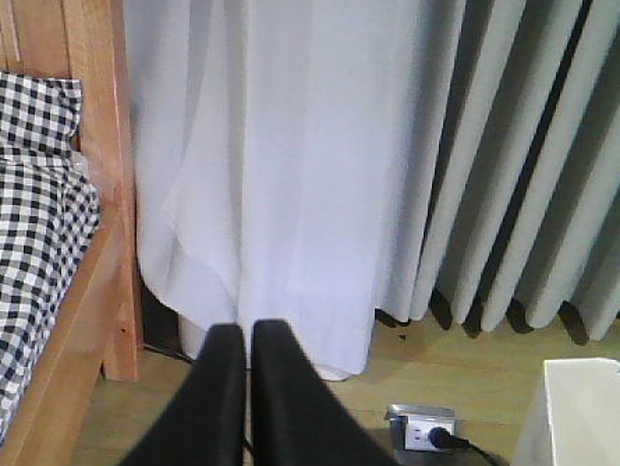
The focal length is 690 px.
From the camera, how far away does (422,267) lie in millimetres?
1356

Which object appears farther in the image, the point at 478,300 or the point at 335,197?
the point at 478,300

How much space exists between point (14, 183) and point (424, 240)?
2.579 feet

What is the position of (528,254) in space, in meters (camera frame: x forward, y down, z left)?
(1.386, 0.040, -0.420)

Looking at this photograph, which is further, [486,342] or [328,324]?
[486,342]

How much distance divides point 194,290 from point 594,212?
727 millimetres

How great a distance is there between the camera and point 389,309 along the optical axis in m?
1.42

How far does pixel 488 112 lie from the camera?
1162mm

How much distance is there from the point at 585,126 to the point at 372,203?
0.42 meters

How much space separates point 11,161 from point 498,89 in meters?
0.79

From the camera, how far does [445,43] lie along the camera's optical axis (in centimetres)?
107.6

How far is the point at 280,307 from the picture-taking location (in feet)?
3.87

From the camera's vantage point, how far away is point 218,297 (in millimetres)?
1139

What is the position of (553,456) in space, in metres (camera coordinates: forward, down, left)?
(0.672, 0.204, -0.221)

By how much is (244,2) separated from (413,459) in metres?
0.81

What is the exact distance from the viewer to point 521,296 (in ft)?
4.78

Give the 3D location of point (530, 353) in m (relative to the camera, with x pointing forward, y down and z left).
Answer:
(1.456, 0.241, -0.439)

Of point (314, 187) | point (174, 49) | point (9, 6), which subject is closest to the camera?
point (9, 6)

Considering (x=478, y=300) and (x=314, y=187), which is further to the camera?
(x=478, y=300)

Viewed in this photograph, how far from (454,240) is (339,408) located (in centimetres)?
131.8

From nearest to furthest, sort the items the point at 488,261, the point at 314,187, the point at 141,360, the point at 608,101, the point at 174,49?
1. the point at 174,49
2. the point at 314,187
3. the point at 608,101
4. the point at 141,360
5. the point at 488,261

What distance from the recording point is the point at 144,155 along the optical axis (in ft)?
3.46

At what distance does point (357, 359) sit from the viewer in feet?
4.15
